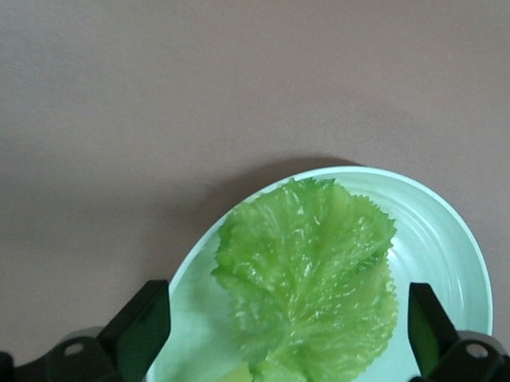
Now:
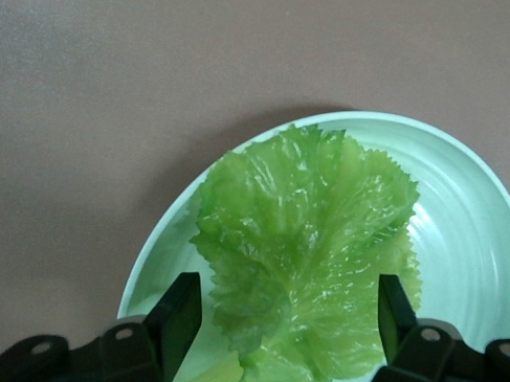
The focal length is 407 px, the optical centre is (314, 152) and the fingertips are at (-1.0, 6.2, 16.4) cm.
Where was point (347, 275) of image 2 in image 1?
[336, 298]
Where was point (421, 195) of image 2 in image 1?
[398, 229]
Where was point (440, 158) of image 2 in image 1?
[414, 200]
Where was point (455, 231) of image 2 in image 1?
[427, 259]
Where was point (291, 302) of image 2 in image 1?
[290, 321]
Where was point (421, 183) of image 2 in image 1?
[398, 220]
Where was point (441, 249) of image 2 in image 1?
[416, 275]
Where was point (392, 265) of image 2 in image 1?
[373, 289]
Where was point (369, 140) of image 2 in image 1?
[354, 186]
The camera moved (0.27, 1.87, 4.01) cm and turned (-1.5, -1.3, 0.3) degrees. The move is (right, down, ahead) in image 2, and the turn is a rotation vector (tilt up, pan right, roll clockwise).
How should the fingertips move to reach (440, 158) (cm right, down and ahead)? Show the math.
In image 1: (414, 200)
Lens distortion: small
Without the rotation = (414, 200) rotated by (1.5, 1.3, -0.3) degrees = (424, 189)
Disparity in y = 189 − 158 = 31 px
Pixels from centre = 189 − 152 = 37 px
Depth = (focal length × move down − pixels from centre × move ahead) / disparity = (407 × 1.87 − 37 × 4.01) / 31 = (761.09 − 148.37) / 31 = 612.72 / 31 = 19.8 cm
Right of the camera = (x − centre x) × depth / focal length = (440 − 314) × 19.8 / 407 = 6.1 cm
Down from the camera = (y − centre y) × depth / focal length = (158 − 152) × 19.8 / 407 = 0.3 cm
From the fingertips = (right, down, depth) − fingertips = (6.1, 0.3, 19.8) − (-1.0, 6.2, 16.4) = (7.1, -5.9, 3.4) cm
Would the fingertips close on that exact spot? no
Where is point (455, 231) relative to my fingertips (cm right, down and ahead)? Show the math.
In image 1: (427, 259)
Lens distortion: small
Without the rotation = (427, 259) rotated by (1.5, 1.3, -0.3) degrees = (437, 248)
Disparity in x = 437 − 455 = -18 px
Pixels from centre = 437 − 314 = 123 px
Depth = (focal length × move right − pixels from centre × move ahead) / disparity = (407 × 0.27 − 123 × 4.01) / (-18) = (109.89 − 493.23) / (-18) = -383.34 / (-18) = 21.3 cm
Right of the camera = (x − centre x) × depth / focal length = (455 − 314) × 21.3 / 407 = 7.4 cm
Down from the camera = (y − centre y) × depth / focal length = (231 − 152) × 21.3 / 407 = 4.1 cm
From the fingertips = (right, down, depth) − fingertips = (7.4, 4.1, 21.3) − (-1.0, 6.2, 16.4) = (8.4, -2.1, 4.9) cm
Would the fingertips close on that exact spot? no
